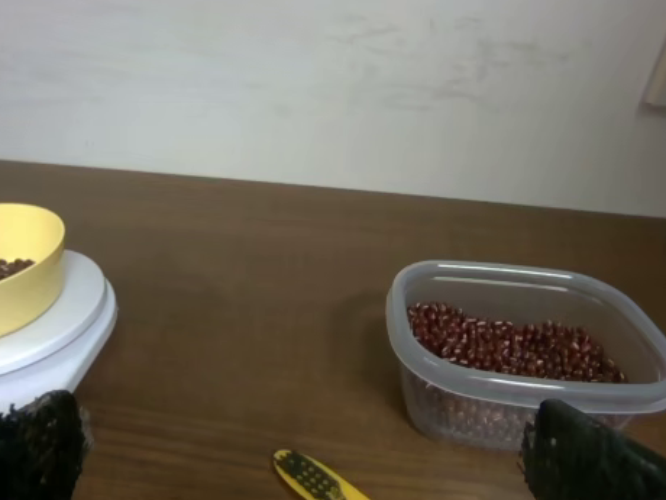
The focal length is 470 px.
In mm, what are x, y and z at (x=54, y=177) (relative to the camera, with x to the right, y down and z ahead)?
(-362, -94, 589)

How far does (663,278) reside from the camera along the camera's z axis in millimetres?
494

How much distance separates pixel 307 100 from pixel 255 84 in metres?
0.066

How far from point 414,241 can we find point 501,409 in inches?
10.94

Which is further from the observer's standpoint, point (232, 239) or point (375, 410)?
point (232, 239)

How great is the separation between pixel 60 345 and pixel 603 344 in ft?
1.176

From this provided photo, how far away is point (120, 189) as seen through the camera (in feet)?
1.888

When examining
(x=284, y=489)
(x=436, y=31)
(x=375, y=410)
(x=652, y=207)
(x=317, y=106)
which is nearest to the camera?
(x=284, y=489)

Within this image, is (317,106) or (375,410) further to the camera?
(317,106)

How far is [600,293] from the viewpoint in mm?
324

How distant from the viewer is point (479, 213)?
59.4cm

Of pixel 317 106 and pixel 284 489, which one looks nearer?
pixel 284 489

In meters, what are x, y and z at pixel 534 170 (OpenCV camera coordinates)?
(0.255, -0.101, 0.607)

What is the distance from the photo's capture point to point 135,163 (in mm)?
621

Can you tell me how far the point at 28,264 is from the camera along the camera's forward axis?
341 millimetres

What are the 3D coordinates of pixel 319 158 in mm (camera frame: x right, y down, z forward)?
(-19, -118, 609)

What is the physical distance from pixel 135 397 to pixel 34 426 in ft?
0.822

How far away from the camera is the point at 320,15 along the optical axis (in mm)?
526

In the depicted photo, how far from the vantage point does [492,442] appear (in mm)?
284

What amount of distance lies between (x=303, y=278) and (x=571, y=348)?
0.226 meters

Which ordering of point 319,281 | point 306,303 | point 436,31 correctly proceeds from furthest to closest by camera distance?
point 436,31 > point 319,281 > point 306,303

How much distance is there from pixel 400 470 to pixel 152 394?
165mm

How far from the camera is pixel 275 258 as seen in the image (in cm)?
46.8
